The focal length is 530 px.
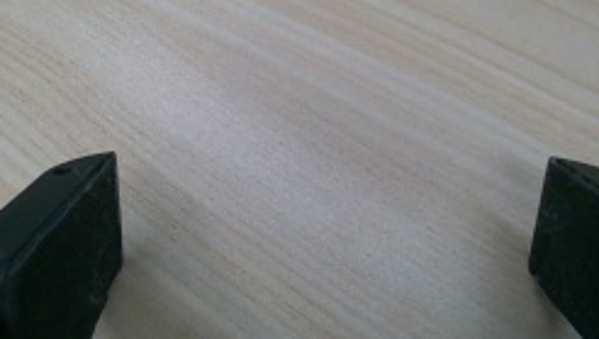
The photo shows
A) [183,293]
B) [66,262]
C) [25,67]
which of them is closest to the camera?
[66,262]

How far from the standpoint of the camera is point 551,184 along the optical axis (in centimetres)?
8.7

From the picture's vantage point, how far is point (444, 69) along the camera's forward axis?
0.419 feet

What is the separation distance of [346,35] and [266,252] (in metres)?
0.059

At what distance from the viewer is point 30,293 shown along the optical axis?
6.0 cm

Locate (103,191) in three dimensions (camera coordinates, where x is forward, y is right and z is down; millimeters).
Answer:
(81, -30, 3)

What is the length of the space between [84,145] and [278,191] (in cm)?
4.4

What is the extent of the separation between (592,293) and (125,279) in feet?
0.259

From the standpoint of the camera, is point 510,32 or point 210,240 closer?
point 210,240

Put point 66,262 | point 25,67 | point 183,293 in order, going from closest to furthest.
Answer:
1. point 66,262
2. point 183,293
3. point 25,67

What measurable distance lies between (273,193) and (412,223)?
29mm

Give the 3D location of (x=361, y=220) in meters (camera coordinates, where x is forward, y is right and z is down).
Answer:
(0.110, 0.013, 0.010)

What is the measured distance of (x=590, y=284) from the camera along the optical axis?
7.8 centimetres

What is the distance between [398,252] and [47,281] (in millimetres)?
66

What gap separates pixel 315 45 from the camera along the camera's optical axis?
12.9 cm

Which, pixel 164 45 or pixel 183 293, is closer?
pixel 183 293

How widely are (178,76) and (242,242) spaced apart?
4.3cm

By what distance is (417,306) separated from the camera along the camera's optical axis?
10.3cm

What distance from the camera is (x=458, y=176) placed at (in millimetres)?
115

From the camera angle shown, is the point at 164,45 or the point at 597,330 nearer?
the point at 597,330

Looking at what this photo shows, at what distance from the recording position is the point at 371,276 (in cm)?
10.5

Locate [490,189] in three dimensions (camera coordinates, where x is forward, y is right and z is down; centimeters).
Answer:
(11.5, 4.0, 0.4)

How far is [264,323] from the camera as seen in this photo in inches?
3.93
